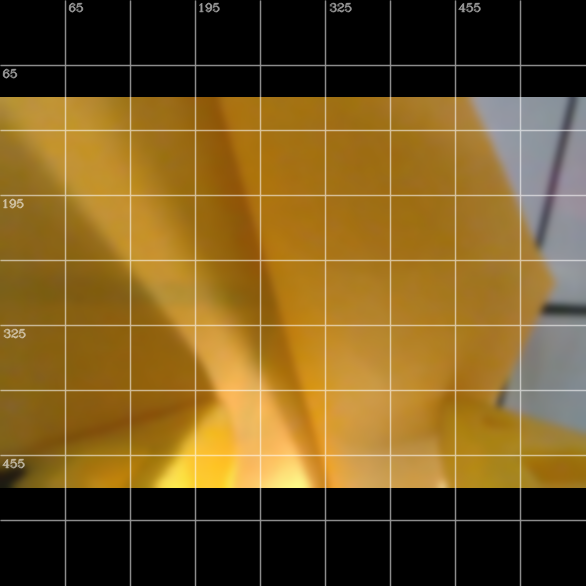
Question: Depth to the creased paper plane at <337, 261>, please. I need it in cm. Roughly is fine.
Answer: 8

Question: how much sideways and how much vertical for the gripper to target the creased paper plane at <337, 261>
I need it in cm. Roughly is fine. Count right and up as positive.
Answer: [0, 3]

